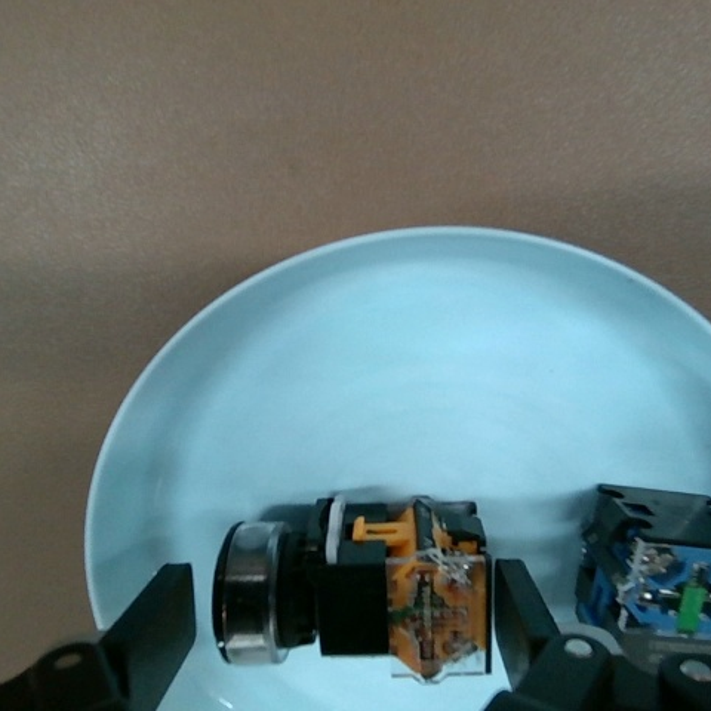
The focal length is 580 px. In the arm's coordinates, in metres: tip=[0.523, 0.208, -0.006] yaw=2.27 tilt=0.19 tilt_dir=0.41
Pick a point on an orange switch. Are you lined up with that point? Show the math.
Orange switch: at (399, 599)
Spot straight below the gripper: (346, 578)
Error right in the picture ≈ 0.016 m
Error up in the picture ≈ 0.015 m, ignoring height (the point only appears below the landing spot because of the viewpoint)
Picture right, in the arm's axes = (cos(yaw), sin(yaw)) = (cos(2.27), sin(2.27)) = (-0.644, 0.765)
Picture up, in the arm's axes = (-sin(yaw), cos(yaw)) = (-0.765, -0.644)
Move = error right × picture right + error up × picture up = 0.016 × (-0.644, 0.765) + 0.015 × (-0.765, -0.644) = (-0.022, 0.003) m
Goal = tip + move = (0.523, 0.208) + (-0.022, 0.003) = (0.501, 0.211) m
Length of the move = √((-0.022)² + 0.003²) = 0.022 m
Lined up (within 0.02 m)? 0.022 ≥ 0.02, so no
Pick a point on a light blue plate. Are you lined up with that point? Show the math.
Light blue plate: at (424, 357)
Spot straight below the gripper: (346, 578)
Error right in the picture ≈ 0.023 m
Error up in the picture ≈ 0.066 m
Picture right, in the arm's axes = (cos(yaw), sin(yaw)) = (cos(2.27), sin(2.27)) = (-0.644, 0.765)
Picture up, in the arm's axes = (-sin(yaw), cos(yaw)) = (-0.765, -0.644)
Move = error right × picture right + error up × picture up = 0.023 × (-0.644, 0.765) + 0.066 × (-0.765, -0.644) = (-0.065, -0.025) m
Goal = tip + move = (0.523, 0.208) + (-0.065, -0.025) = (0.458, 0.183) m
Length of the move = √((-0.065)² + (-0.025)²) = 0.070 m
Lined up (within 0.02 m)? 0.070 ≥ 0.02, so no
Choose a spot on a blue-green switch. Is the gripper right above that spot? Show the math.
Blue-green switch: at (682, 578)
Spot straight below the gripper: (346, 578)
Error right in the picture ≈ 0.081 m
Error up in the picture ≈ 0.019 m
Picture right, in the arm's axes = (cos(yaw), sin(yaw)) = (cos(2.27), sin(2.27)) = (-0.644, 0.765)
Picture up, in the arm's axes = (-sin(yaw), cos(yaw)) = (-0.765, -0.644)
Move = error right × picture right + error up × picture up = 0.081 × (-0.644, 0.765) + 0.019 × (-0.765, -0.644) = (-0.067, 0.050) m
Goal = tip + move = (0.523, 0.208) + (-0.067, 0.050) = (0.456, 0.258) m
Length of the move = √((-0.067)² + 0.050²) = 0.084 m
Lined up (within 0.02 m)? 0.084 ≥ 0.02, so no
